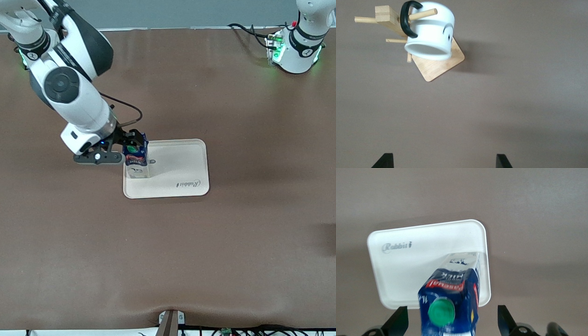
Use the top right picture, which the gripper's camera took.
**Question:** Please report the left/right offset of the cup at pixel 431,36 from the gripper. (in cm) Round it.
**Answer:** 3 cm left or so.

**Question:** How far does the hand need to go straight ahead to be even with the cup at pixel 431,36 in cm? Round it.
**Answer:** 16 cm ahead.

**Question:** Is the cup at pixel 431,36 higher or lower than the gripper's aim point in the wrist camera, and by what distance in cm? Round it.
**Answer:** Should be 16 cm up.

